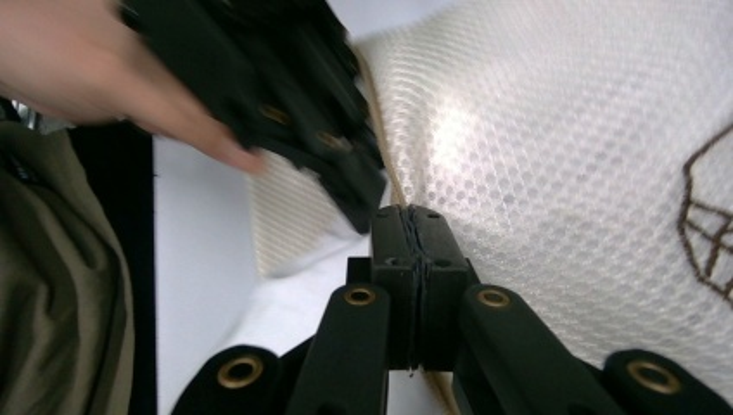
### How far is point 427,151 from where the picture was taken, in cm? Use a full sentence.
From the viewpoint of this photo, point 427,151 is 16.3 cm away.

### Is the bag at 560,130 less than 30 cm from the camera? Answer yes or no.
yes

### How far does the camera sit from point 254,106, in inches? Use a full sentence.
From the lens, point 254,106 is about 4.8 in away.

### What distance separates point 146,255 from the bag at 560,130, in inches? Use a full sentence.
The distance separating point 146,255 and the bag at 560,130 is roughly 13.0 in.

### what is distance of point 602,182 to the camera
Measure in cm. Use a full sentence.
Looking through the camera, point 602,182 is about 14.1 cm away.

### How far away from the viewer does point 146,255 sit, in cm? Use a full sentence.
The camera is separated from point 146,255 by 32.6 cm.

